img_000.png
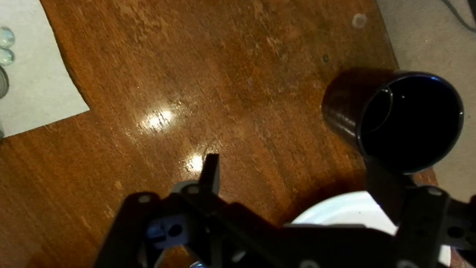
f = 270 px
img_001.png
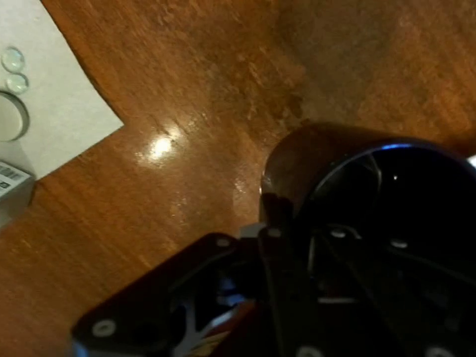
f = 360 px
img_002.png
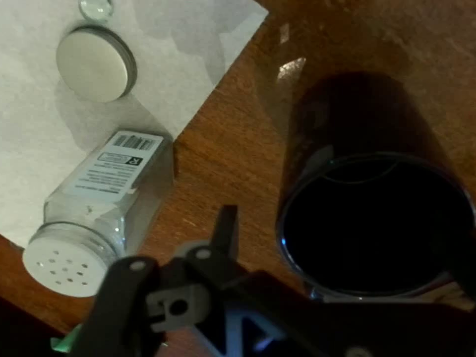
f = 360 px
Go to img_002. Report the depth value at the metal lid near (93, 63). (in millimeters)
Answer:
219 mm.
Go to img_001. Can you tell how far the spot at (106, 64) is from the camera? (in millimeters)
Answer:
304 mm.
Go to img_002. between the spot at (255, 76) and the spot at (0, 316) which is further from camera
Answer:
The spot at (0, 316).
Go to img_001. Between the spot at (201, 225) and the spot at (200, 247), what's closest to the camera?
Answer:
The spot at (200, 247).
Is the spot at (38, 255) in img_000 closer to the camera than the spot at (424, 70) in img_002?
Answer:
No.
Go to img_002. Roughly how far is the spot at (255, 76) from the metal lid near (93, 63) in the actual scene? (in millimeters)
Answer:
94 mm.
